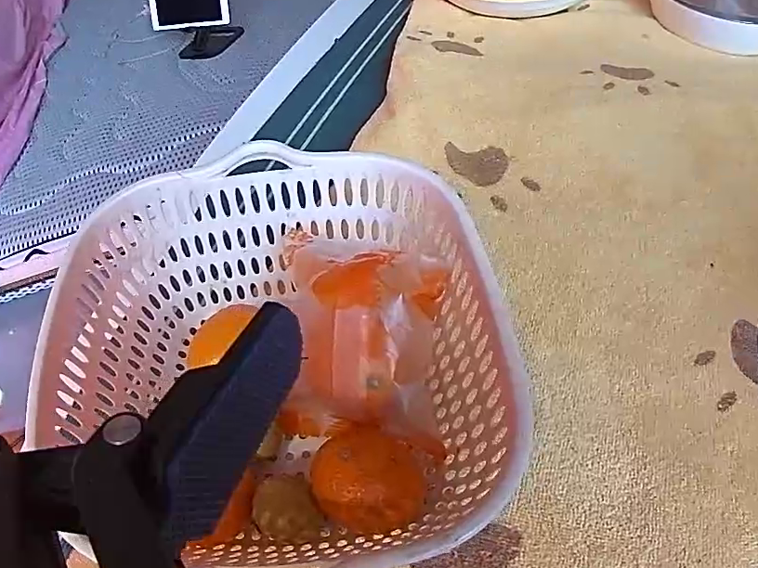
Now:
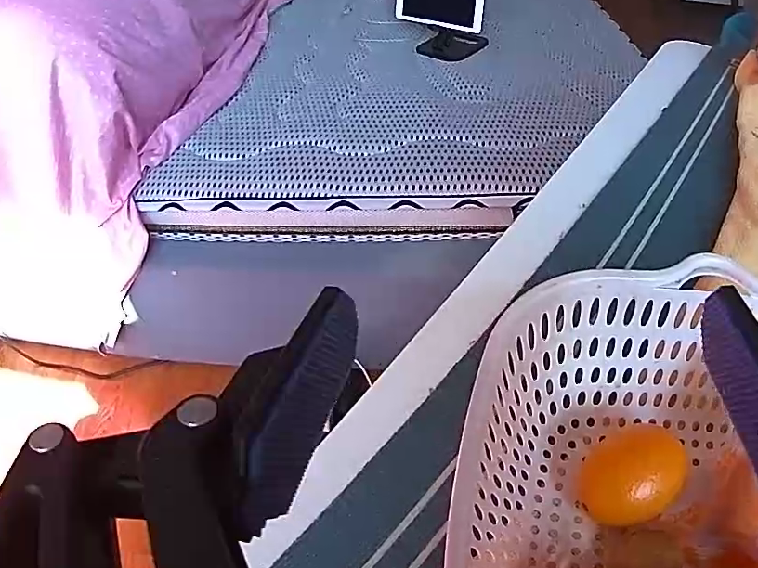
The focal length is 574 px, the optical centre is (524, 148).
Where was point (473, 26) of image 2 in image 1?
[222, 18]
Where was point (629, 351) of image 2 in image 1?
[216, 245]
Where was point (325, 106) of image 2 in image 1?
[103, 134]
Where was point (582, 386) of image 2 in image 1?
[196, 287]
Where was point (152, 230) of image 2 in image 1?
out of view
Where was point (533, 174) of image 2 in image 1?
hidden
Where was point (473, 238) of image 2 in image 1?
hidden
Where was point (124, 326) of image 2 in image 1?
out of view
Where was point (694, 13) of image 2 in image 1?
out of view
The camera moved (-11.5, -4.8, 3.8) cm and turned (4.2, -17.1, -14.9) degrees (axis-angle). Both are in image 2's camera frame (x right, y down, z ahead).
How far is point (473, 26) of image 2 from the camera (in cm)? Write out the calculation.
Same point in image 1: (222, 18)
Lens distortion: too large to triangulate
Depth by eye ≈ 126.3 cm
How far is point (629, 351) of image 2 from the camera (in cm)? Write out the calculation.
Same point in image 1: (216, 245)
Lens distortion: too large to triangulate
Depth by eye ≈ 21.4 cm
